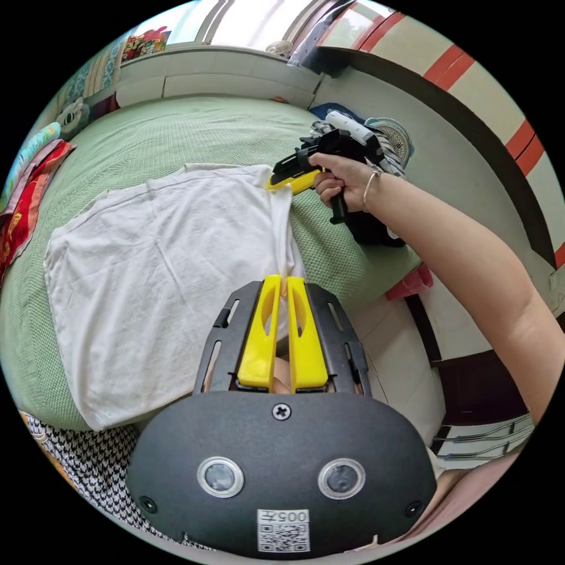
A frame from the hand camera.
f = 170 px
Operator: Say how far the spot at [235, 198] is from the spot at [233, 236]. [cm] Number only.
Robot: 10.1
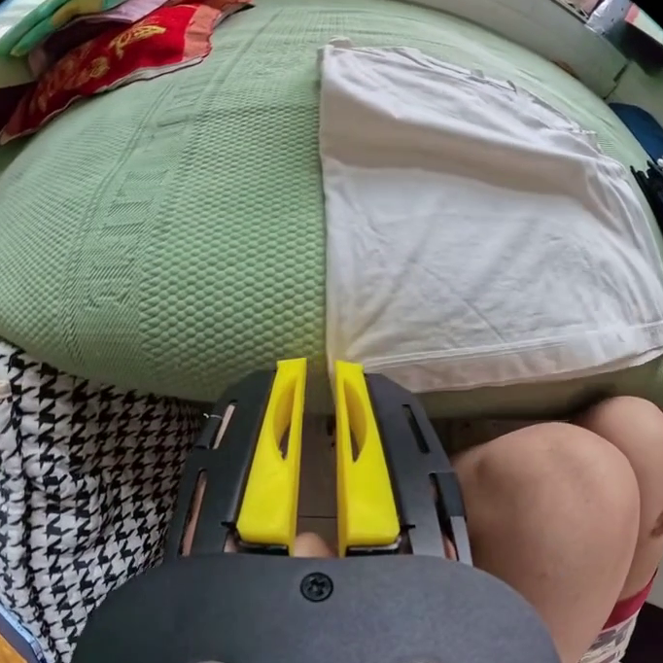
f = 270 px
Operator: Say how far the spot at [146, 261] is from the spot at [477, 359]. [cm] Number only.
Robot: 27.5
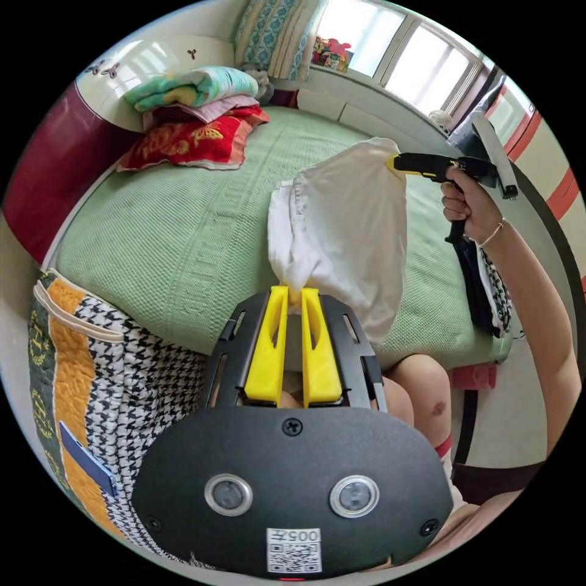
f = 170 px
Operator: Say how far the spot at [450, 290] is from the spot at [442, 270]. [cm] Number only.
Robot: 7.6
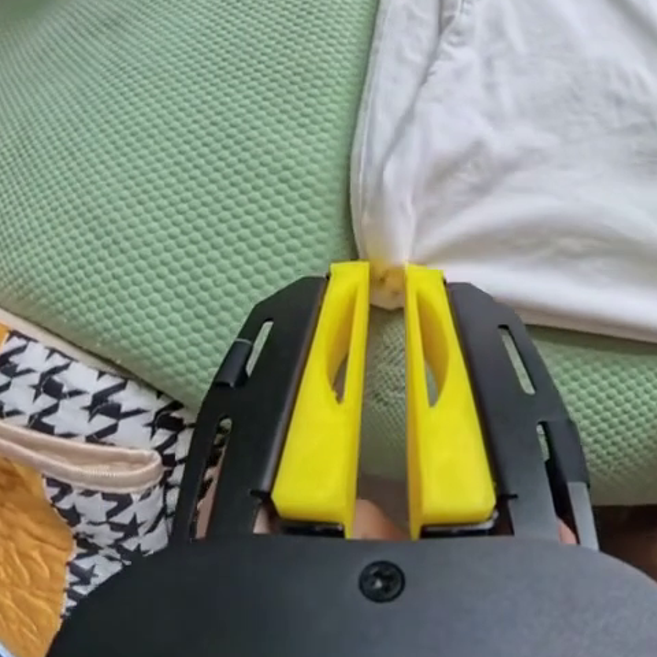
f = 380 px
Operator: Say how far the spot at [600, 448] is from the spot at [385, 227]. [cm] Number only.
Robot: 18.7
